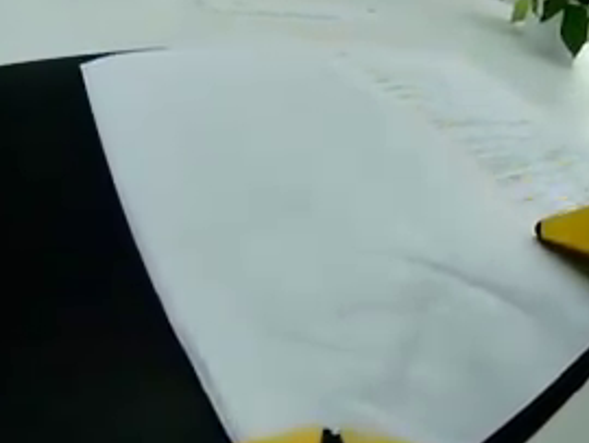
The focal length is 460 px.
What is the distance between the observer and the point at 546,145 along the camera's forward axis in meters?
0.324

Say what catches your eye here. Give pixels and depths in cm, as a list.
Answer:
- black cover [18,348]: 12.2 cm

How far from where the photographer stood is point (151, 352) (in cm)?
13.4

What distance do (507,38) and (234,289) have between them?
2.669 feet

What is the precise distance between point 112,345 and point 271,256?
69 mm

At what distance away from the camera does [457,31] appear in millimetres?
638

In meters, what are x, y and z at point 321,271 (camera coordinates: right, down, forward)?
(0.010, 0.019, 0.172)

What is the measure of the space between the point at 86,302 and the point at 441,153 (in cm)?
21.0

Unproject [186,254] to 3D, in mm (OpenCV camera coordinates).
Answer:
(-40, 12, 167)

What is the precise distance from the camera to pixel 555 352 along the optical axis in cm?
15.8

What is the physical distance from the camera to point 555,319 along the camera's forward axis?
6.76 inches

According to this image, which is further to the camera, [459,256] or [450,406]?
[459,256]

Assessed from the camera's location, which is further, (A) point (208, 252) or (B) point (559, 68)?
(B) point (559, 68)

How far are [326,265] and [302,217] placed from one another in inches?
1.10

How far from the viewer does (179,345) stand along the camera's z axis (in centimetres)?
13.8

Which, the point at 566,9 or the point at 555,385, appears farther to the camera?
the point at 566,9

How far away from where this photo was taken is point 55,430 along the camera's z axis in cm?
10.6

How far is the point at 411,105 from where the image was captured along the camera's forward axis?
0.308 metres
